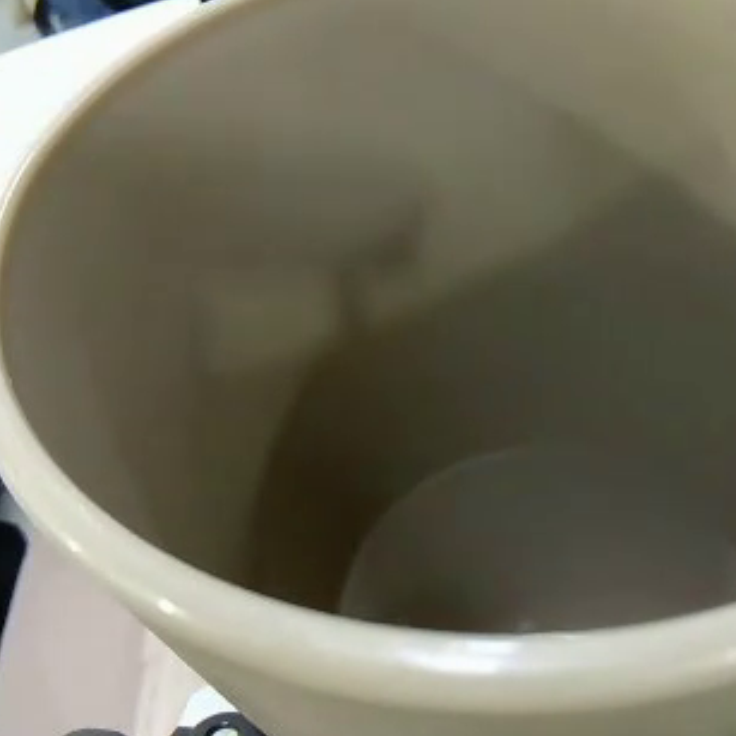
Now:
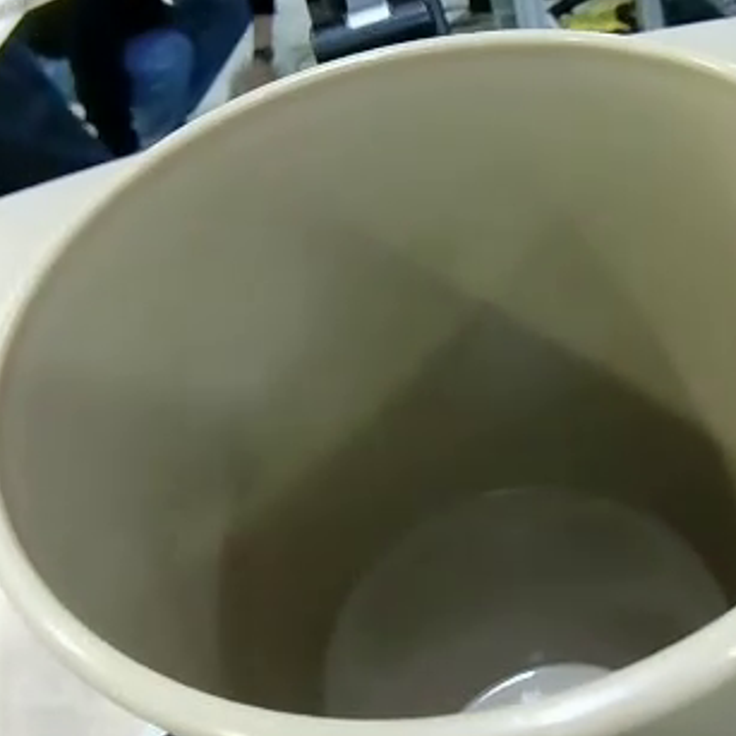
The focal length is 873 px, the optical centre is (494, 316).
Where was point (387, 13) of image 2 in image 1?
hidden
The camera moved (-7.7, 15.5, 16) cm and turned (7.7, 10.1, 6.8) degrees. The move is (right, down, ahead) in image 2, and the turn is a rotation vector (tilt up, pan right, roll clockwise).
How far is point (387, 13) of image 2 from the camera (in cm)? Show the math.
Match in image 1: hidden, so can't triangulate
Estimated depth ≈ 21.1 cm
